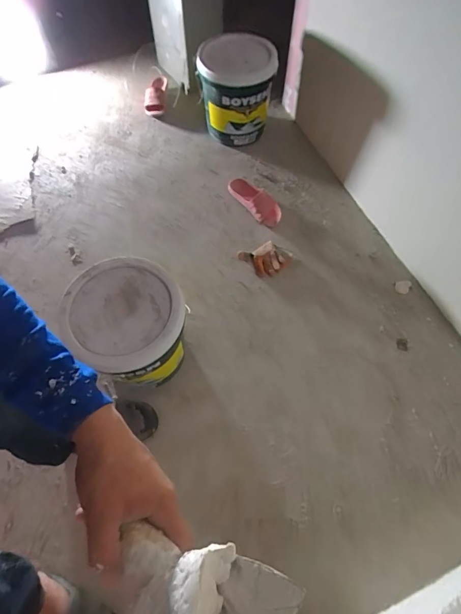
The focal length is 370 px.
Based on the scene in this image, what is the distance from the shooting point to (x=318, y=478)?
3.417 feet

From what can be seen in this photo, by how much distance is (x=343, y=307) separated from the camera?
1.326m

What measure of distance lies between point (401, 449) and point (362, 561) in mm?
318

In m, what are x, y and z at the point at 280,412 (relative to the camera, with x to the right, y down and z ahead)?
(0.156, 0.329, 1.147)

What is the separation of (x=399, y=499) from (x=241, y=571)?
964mm

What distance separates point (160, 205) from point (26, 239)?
521mm

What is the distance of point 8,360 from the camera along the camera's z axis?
0.315 m

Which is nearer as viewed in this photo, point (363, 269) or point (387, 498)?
point (387, 498)

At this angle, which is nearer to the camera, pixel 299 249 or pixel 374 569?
pixel 374 569

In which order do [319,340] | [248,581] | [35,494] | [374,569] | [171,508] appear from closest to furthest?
1. [248,581]
2. [171,508]
3. [374,569]
4. [35,494]
5. [319,340]

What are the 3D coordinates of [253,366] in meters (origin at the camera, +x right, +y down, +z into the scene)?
(0.076, 0.198, 1.233)

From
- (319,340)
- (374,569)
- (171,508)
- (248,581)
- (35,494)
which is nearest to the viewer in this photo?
(248,581)

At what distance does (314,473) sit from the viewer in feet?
3.435

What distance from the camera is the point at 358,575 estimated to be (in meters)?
0.939

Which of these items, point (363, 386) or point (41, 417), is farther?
point (363, 386)

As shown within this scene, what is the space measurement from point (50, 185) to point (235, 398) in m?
1.175

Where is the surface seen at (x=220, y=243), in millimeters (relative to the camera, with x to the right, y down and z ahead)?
(-40, -243, 1405)

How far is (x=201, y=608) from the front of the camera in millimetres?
226

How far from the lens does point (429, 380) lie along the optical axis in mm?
1179

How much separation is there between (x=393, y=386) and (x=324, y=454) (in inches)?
12.90

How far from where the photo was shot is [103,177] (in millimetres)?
1560

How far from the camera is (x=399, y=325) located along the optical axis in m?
1.280

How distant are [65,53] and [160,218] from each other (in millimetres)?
1085
